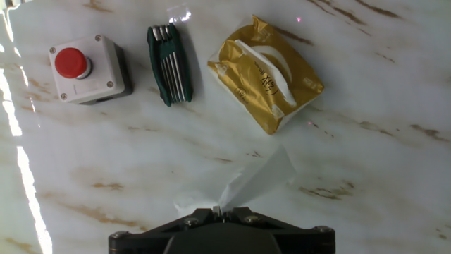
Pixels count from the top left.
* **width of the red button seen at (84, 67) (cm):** 3.5
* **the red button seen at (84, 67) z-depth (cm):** 35.8
